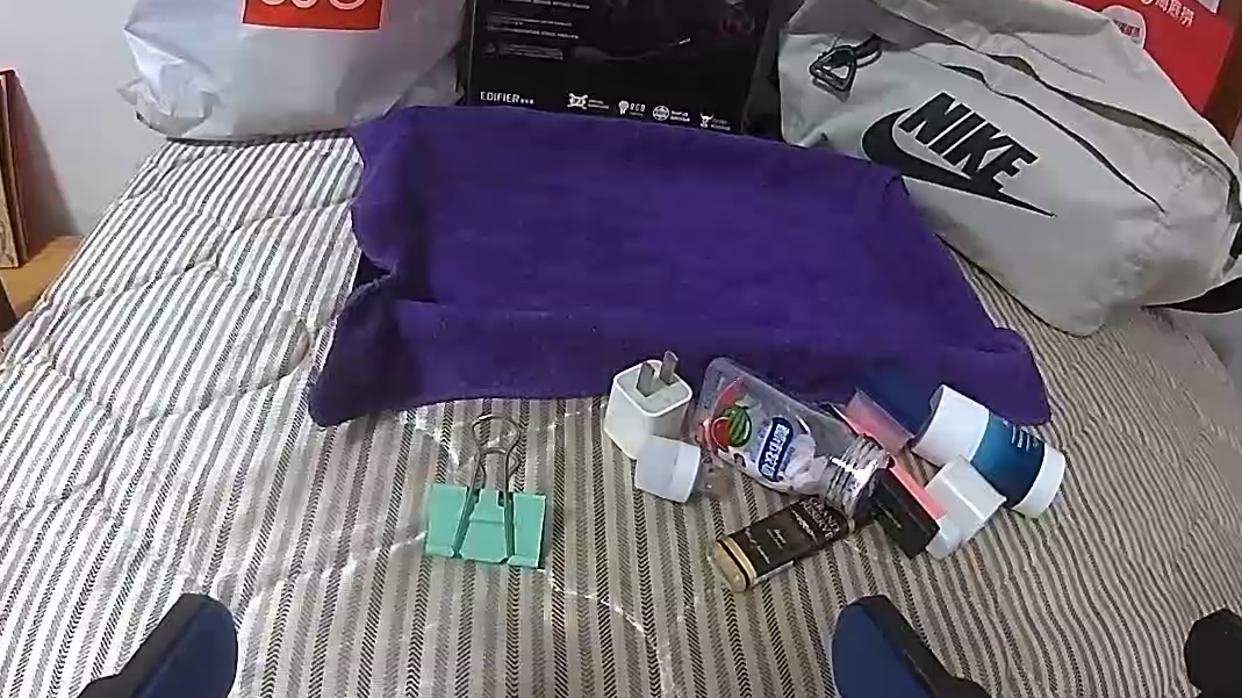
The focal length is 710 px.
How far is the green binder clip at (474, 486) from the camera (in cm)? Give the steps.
True size ≈ 3.7 cm
Endpoints: (434, 482), (537, 494)
Apparent size = sqrt((537 - 434)^2 + (494 - 482)^2) = 104 px
Distance from the camera = focal length * true size / apparent size = 710 * 3.7 / 104 = 25.3 cm
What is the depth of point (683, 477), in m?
0.268
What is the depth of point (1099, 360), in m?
0.389
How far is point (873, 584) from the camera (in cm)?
25.7
